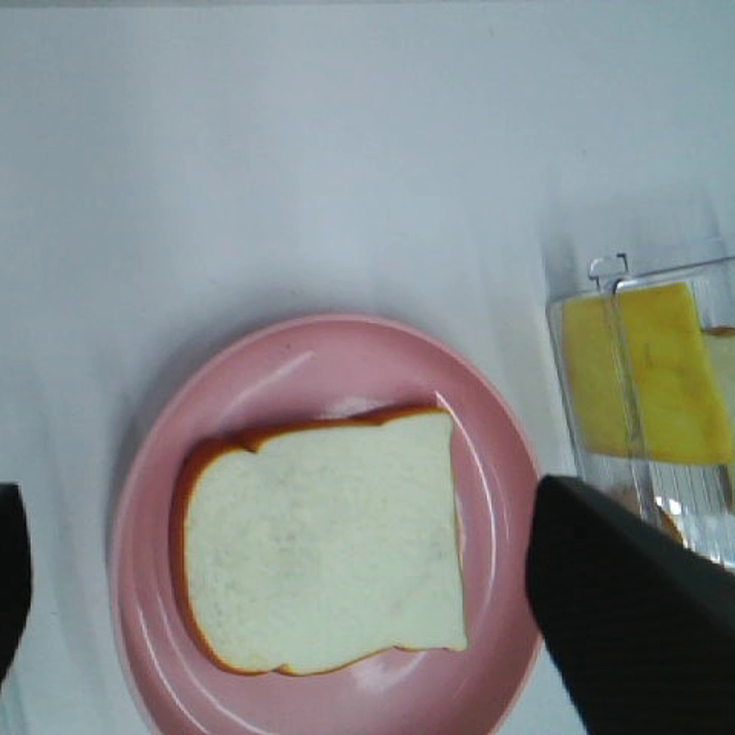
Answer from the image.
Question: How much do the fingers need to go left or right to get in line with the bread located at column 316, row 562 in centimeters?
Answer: Right 1.9 cm

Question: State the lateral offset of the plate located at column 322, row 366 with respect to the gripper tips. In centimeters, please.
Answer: Right 2.4 cm

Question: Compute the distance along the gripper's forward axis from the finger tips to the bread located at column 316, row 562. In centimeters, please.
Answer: About 16.5 cm

